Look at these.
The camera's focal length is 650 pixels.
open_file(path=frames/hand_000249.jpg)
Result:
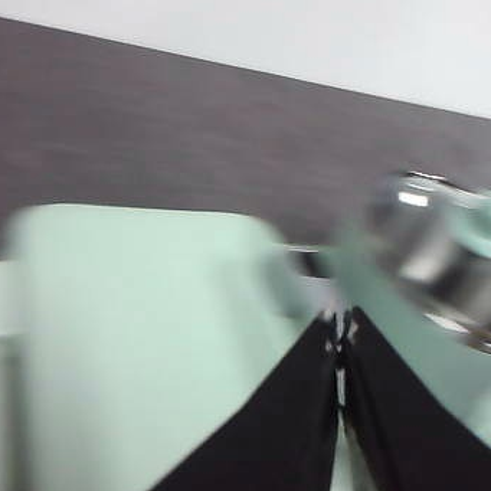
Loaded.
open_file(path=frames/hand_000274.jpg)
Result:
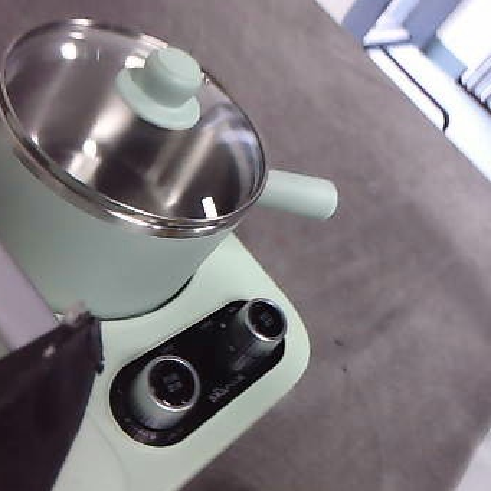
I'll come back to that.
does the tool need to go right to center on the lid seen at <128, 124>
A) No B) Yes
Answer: A
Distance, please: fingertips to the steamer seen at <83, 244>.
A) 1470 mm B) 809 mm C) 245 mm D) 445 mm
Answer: C
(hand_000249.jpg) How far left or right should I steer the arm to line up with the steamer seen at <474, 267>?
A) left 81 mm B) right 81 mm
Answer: B
